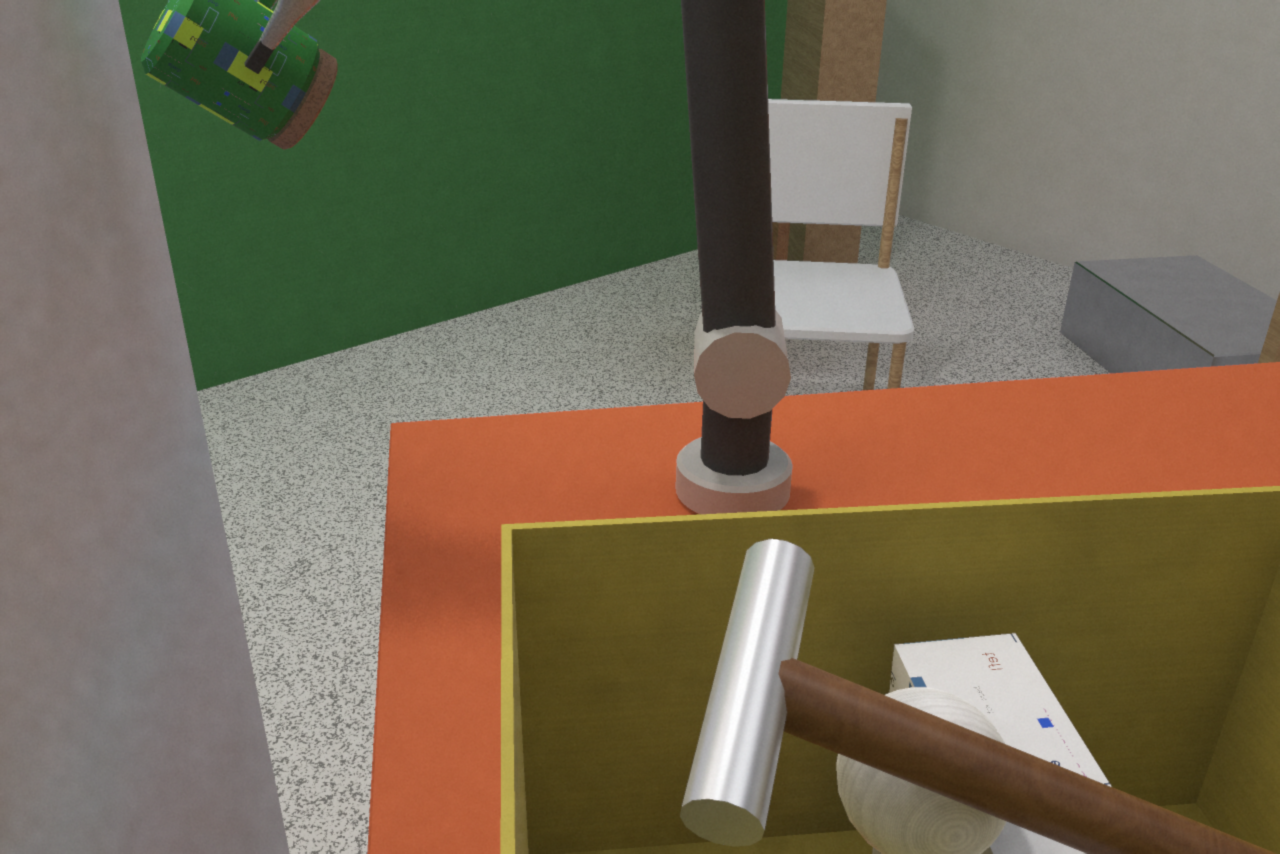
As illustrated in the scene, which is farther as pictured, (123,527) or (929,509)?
(123,527)

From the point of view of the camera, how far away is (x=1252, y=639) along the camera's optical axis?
595 mm

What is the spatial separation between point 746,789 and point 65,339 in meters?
0.55

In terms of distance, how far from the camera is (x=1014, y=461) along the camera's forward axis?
1.01 metres

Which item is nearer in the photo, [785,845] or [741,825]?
[741,825]

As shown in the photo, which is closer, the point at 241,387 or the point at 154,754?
the point at 154,754

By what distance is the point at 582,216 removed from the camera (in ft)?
12.33

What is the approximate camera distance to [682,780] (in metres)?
0.60

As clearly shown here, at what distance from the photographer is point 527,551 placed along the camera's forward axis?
0.52 metres

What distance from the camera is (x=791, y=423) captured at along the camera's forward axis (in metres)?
1.07

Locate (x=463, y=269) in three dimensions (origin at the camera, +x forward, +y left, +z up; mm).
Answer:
(3525, 560, 500)

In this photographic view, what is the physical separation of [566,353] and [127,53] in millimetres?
2481

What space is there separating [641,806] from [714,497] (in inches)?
13.33

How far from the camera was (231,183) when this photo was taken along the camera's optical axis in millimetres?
2943

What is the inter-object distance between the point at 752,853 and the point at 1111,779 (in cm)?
21.1

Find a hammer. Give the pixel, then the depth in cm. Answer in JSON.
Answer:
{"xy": [885, 740], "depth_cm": 37.5}

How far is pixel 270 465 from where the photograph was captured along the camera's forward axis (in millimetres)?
2751

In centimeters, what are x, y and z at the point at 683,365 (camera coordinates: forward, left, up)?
(328.4, -12.9, 18.2)
